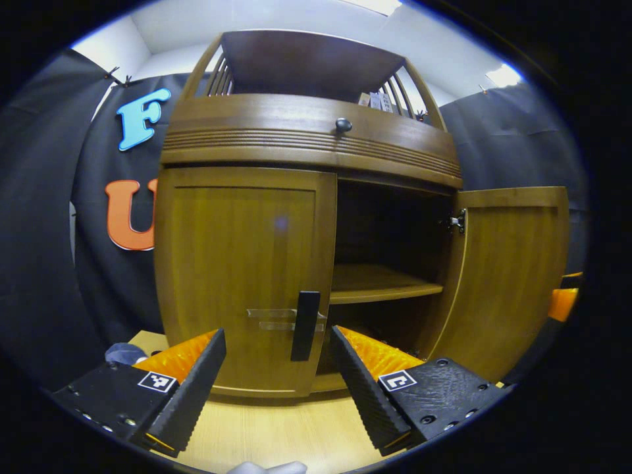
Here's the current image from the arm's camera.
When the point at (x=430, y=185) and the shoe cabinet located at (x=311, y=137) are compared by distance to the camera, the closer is the shoe cabinet located at (x=311, y=137).
